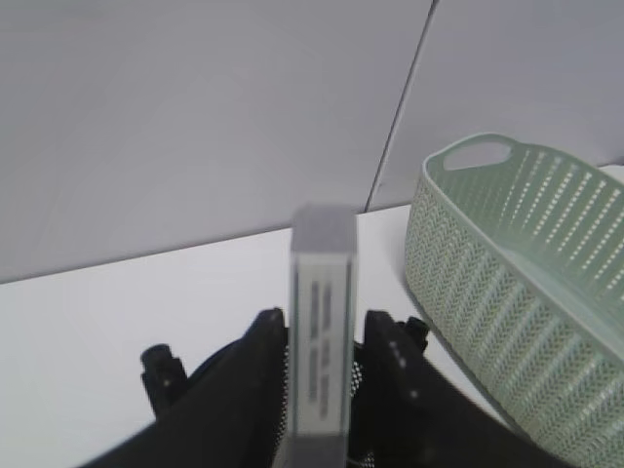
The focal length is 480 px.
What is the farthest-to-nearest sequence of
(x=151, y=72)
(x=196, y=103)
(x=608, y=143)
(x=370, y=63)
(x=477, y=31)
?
1. (x=608, y=143)
2. (x=477, y=31)
3. (x=370, y=63)
4. (x=196, y=103)
5. (x=151, y=72)

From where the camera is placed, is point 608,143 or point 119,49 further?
point 608,143

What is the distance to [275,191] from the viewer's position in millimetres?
341

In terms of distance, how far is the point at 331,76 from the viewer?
304 mm

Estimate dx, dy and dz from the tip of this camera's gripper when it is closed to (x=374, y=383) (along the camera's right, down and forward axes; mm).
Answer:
(11, 0, -17)

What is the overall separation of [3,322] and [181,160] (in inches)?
5.04

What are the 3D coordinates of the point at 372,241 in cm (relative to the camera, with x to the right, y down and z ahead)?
(4.8, 1.9, 37.7)

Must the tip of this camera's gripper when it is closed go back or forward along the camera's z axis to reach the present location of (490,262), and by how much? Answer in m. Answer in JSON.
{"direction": "forward", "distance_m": 0.125}

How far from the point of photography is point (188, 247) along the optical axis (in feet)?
1.08

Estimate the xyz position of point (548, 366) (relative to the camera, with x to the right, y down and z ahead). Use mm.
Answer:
(111, 70, 228)

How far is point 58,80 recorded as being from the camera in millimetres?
227

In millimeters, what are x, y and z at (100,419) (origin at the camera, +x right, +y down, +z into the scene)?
(-99, 95, 227)

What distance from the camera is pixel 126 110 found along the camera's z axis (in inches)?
9.91

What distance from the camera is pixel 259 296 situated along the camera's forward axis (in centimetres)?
30.2

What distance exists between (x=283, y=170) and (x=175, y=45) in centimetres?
11.4

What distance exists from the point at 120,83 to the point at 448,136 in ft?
0.86

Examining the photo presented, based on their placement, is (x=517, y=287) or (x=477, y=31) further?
(x=477, y=31)

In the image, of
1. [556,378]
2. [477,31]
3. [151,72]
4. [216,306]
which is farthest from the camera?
[477,31]

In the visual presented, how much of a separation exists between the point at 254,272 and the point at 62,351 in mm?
118

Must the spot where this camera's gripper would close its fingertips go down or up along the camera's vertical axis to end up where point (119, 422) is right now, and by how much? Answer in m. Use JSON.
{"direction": "down", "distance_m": 0.061}

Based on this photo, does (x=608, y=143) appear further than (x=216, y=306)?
Yes

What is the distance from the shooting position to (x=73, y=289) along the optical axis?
0.28m

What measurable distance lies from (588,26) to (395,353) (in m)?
0.41

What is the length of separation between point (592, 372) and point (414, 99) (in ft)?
0.71

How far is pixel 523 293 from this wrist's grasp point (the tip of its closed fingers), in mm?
148

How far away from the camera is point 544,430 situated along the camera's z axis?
24.5 cm

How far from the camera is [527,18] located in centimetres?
35.7
